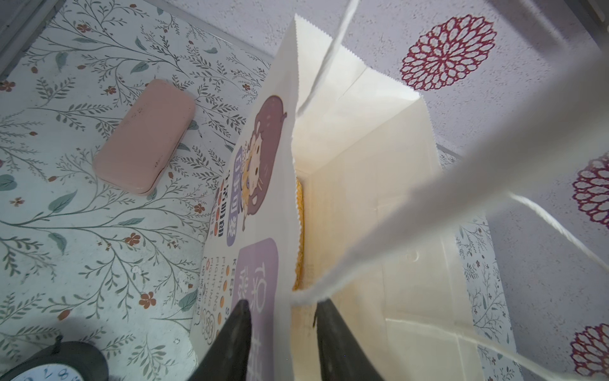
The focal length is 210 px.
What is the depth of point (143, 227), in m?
0.293
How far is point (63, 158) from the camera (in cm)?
27.7
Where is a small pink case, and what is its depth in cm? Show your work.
Pixel: (132, 159)
Opposite edges: (116, 186), (173, 85)
Size in pixels = √((173 − 116)² + (186 − 85)²) = 116 px
Actual size ≈ 16.3 cm
Distance = focal length × actual size / size in pixels = 210 × 16.3 / 116 = 29.5 cm
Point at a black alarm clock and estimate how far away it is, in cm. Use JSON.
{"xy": [70, 360], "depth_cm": 20.6}
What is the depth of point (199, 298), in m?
0.267
